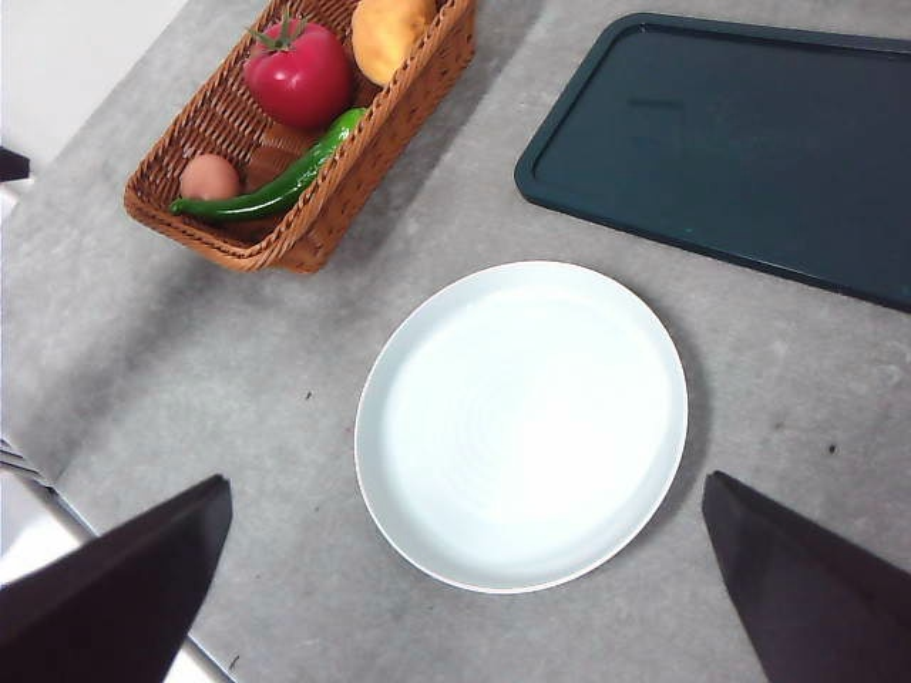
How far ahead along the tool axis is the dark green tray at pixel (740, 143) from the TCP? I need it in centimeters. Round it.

29 centimeters

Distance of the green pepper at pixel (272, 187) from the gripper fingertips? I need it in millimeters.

394 millimeters

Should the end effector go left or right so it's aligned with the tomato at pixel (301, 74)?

left

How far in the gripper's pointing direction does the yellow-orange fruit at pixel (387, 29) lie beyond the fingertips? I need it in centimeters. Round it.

41 centimeters

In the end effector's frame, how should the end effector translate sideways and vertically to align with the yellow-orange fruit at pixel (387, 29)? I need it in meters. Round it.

left by 0.06 meters, up by 0.11 meters

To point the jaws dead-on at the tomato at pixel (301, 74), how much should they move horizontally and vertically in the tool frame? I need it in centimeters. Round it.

left by 12 centimeters, up by 8 centimeters

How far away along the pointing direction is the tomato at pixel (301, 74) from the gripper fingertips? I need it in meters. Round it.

0.41 meters

